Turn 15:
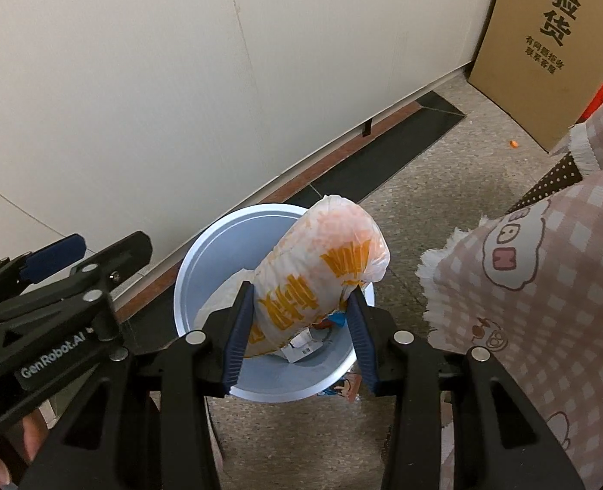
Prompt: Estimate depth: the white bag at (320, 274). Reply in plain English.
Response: About 4.4 inches.

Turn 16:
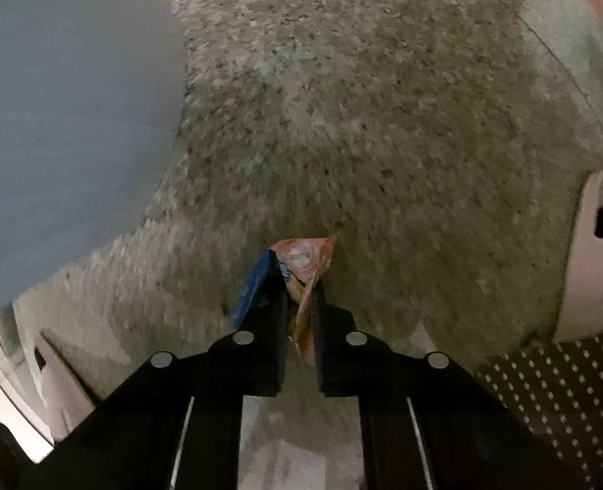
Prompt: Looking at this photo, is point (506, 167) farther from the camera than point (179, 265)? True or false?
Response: False.

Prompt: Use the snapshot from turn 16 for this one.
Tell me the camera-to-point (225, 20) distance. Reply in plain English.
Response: Its depth is about 5.3 inches.

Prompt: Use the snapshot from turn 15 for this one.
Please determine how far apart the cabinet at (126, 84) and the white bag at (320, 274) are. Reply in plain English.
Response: 11.8 inches or so.

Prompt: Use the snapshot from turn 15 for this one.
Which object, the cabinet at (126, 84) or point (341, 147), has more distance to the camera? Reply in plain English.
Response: It's point (341, 147).

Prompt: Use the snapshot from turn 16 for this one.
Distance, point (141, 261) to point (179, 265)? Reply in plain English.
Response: I get 1.5 inches.

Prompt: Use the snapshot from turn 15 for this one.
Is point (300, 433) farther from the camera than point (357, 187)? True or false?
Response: False.

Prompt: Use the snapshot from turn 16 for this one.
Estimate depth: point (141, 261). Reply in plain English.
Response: That's 7.2 inches.

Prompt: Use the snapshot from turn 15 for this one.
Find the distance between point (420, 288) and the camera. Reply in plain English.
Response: Somewhere near 21.4 inches.

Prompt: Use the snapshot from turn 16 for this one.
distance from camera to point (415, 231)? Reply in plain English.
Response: Approximately 5.8 inches.

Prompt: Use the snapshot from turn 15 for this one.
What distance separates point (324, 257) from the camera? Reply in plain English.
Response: 4.4 inches.

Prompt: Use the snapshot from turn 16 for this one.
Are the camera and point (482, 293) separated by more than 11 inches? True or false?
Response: False.

